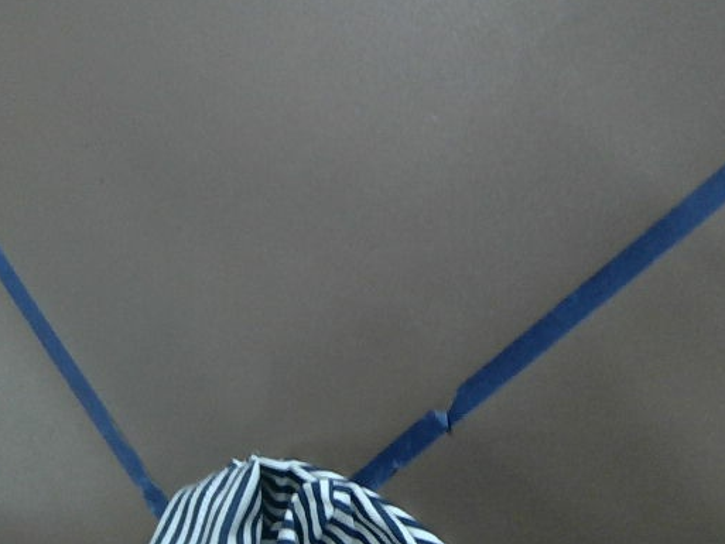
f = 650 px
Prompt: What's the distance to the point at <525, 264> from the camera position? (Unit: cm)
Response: 24.5

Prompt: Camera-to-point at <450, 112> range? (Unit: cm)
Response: 25.7

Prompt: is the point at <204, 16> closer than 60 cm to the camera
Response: Yes

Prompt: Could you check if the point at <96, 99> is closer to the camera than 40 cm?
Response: Yes

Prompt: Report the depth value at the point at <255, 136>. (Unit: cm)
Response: 28.5

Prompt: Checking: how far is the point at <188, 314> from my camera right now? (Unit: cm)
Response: 29.1

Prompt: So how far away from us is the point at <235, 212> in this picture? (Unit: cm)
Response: 28.6

